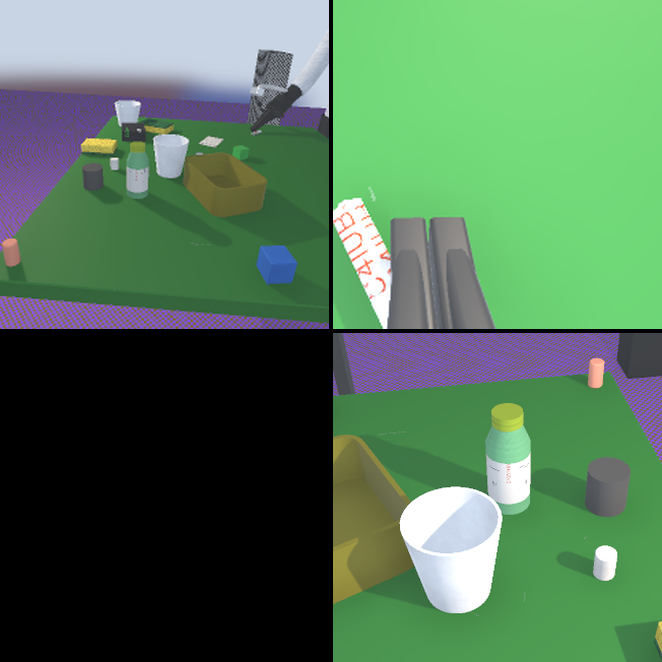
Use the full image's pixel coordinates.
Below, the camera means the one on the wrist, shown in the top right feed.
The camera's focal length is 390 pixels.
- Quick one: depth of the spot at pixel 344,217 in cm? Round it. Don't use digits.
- Eleven centimetres
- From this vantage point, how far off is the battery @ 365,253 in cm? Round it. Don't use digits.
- Eleven centimetres
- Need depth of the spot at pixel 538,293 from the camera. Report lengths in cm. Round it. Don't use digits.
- Thirteen centimetres
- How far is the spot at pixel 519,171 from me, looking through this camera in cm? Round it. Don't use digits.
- Thirteen centimetres
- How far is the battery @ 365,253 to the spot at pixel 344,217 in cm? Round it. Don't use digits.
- One centimetre
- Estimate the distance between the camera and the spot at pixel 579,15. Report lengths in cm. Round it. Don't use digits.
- Fourteen centimetres
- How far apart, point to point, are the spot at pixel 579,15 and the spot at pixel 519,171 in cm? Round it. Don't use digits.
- Six centimetres
